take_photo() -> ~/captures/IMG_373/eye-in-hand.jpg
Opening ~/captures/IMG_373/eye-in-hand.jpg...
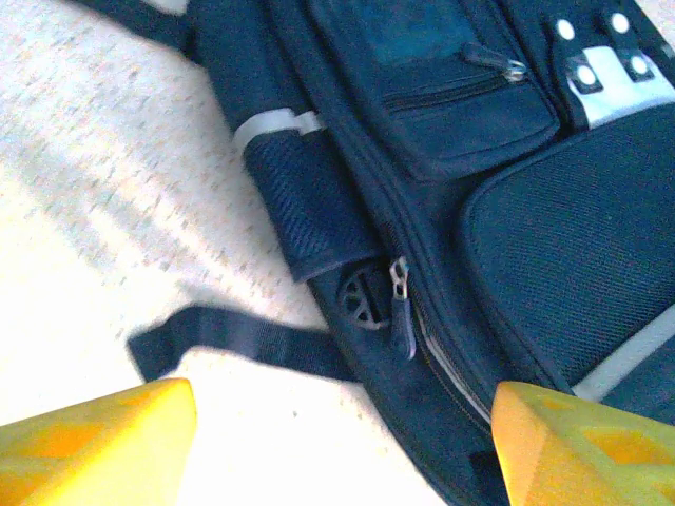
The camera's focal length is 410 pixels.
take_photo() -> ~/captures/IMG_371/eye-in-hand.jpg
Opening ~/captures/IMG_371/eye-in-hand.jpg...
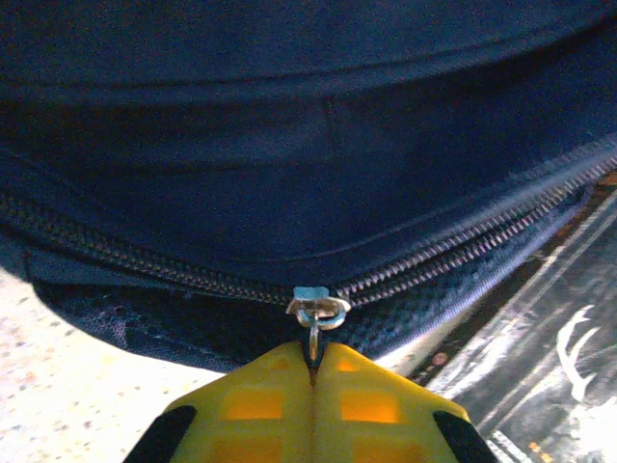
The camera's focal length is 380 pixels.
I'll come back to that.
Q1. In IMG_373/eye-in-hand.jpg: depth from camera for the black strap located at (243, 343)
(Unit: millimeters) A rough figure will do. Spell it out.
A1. Two hundred twenty millimetres.

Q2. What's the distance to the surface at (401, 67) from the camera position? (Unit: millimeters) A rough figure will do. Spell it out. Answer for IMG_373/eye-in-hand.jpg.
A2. Two hundred fourteen millimetres.

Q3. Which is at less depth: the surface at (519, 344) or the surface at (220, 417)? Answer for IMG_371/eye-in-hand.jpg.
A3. The surface at (220, 417).

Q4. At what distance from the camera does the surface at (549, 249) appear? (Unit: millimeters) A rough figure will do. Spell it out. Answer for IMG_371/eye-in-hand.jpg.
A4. One hundred sixty millimetres.

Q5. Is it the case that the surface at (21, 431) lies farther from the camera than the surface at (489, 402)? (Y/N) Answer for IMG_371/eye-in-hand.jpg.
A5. N.

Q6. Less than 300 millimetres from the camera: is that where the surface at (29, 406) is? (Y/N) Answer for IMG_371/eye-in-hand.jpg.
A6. Y.

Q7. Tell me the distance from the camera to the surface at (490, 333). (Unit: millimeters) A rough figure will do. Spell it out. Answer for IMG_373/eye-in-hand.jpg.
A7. One hundred eighty-nine millimetres.

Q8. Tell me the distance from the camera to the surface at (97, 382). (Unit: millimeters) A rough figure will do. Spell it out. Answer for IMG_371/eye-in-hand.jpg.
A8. One hundred forty-five millimetres.

